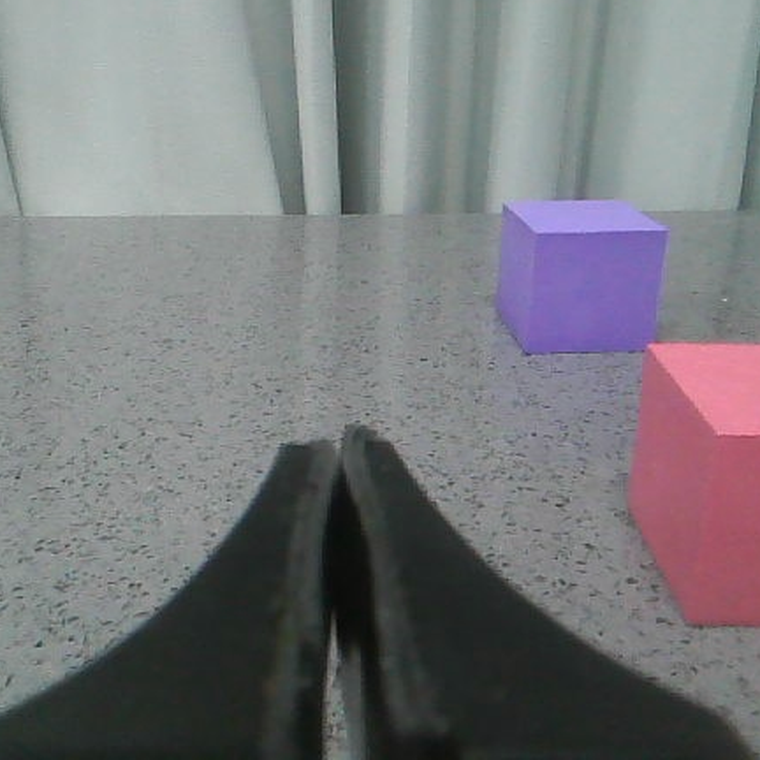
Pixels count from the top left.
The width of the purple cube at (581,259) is 7.8 cm.
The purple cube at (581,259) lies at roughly 39.2 cm from the camera.
